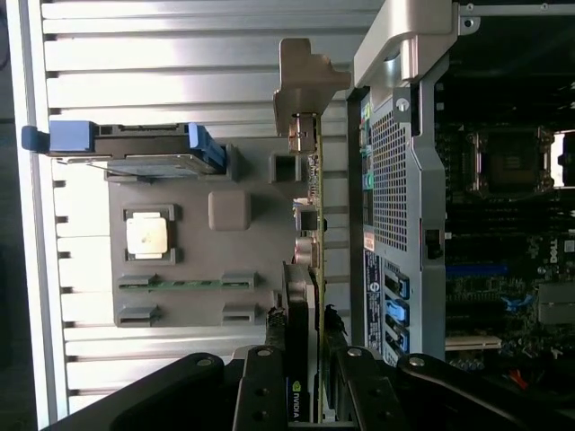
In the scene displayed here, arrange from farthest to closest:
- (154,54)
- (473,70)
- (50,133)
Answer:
(154,54) → (473,70) → (50,133)

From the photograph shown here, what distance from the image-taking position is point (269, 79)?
0.39m

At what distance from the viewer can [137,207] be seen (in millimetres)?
382

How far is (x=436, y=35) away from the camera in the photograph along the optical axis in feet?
0.75

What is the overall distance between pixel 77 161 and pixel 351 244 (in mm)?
271

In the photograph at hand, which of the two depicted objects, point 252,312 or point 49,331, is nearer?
point 252,312

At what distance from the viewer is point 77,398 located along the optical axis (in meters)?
0.41

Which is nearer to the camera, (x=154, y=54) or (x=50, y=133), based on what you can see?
(x=50, y=133)

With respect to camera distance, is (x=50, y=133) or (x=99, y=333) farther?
(x=99, y=333)

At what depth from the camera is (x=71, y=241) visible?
1.302 feet

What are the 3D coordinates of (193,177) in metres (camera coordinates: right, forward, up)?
(-0.102, 0.386, 0.046)

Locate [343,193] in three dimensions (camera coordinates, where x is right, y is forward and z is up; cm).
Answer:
(6.4, 40.2, 3.0)

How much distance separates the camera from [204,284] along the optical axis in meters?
0.38

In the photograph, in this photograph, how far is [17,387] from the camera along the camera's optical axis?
1.35 meters

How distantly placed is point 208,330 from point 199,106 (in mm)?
254

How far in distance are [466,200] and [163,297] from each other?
1.157ft

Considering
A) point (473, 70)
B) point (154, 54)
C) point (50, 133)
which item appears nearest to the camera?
point (50, 133)

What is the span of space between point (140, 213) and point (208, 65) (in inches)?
7.09

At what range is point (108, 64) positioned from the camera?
0.39m

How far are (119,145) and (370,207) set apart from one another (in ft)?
0.77

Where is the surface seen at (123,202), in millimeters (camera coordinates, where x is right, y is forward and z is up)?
(-180, 388, 19)

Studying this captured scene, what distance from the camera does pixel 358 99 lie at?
374 millimetres

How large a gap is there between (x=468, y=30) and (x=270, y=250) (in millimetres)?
269
